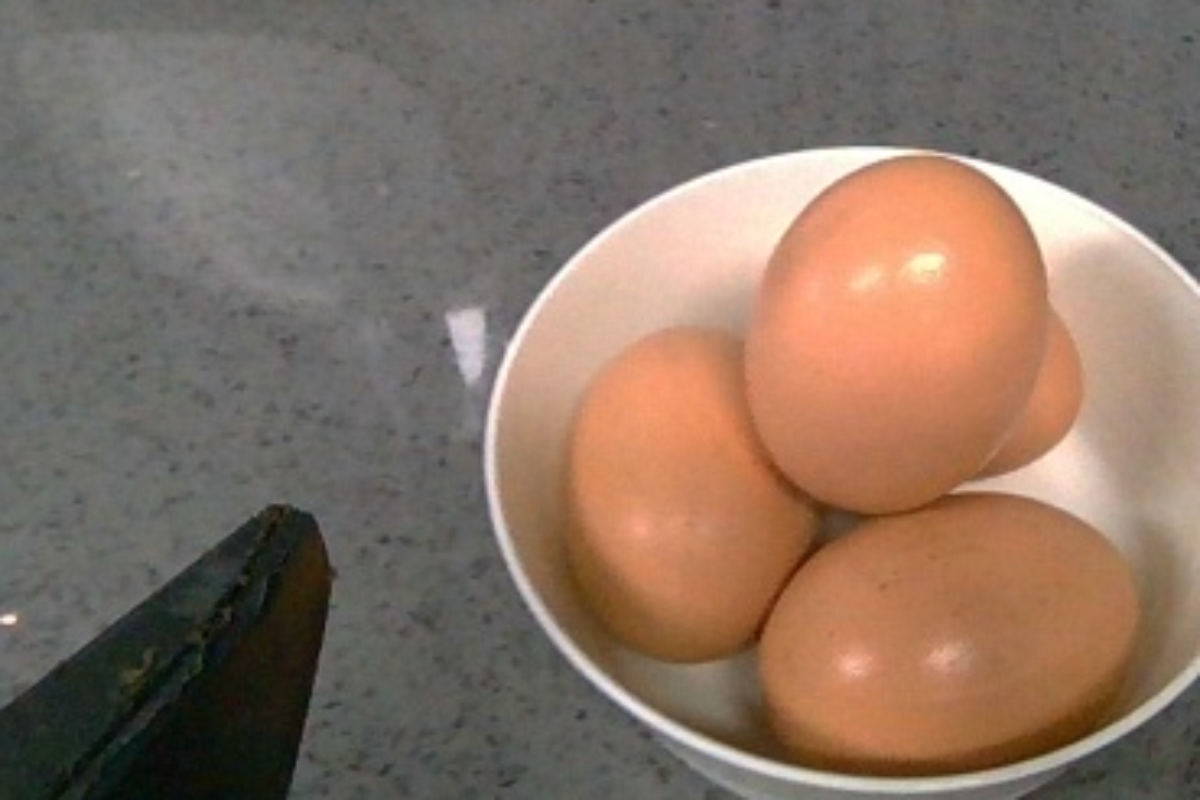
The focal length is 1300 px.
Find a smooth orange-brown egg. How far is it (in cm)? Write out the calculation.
Pixel: (899, 310)
Edges: (840, 504), (954, 161)
Apparent size = √((954 − 840)² + (504 − 161)²) = 361 px
Physical size ≈ 5.1 cm
Depth = focal length × physical size / apparent size = 1300 × 5.1 / 361 = 18.4 cm
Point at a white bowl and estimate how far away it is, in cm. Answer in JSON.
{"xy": [1165, 463], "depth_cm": 21.3}
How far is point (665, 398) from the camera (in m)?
0.202
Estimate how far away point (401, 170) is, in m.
0.315
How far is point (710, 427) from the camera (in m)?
0.198
